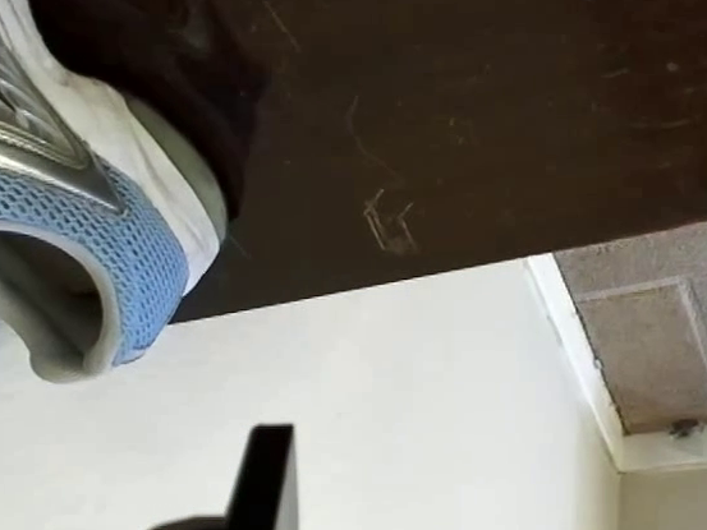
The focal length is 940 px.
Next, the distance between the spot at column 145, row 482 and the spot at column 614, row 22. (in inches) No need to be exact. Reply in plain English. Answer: distance from the spot at column 145, row 482 to the spot at column 614, row 22 is roughly 15 in
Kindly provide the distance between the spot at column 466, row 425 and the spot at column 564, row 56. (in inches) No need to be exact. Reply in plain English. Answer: The 3D distance between the spot at column 466, row 425 and the spot at column 564, row 56 comes to 29 in.
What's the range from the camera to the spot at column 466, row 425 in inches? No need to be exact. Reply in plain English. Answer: The spot at column 466, row 425 appears at a camera distance of 41 in.
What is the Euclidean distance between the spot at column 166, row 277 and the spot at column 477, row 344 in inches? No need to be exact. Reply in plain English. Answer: From the spot at column 166, row 277 to the spot at column 477, row 344 it is 30 in.
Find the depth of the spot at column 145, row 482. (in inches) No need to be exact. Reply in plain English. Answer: Seen from the camera, the spot at column 145, row 482 lies at a depth of 22 in.
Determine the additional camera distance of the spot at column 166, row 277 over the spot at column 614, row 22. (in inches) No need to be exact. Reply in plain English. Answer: The spot at column 166, row 277 sits deeper in the scene than the spot at column 614, row 22, by 2 in.
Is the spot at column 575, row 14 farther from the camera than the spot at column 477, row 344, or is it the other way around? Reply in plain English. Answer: Of the spot at column 575, row 14 and the spot at column 477, row 344, the one with the larger depth is the spot at column 477, row 344.
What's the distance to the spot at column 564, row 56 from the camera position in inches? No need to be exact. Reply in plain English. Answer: The estimated depth of the spot at column 564, row 56 from the camera is 14 in.
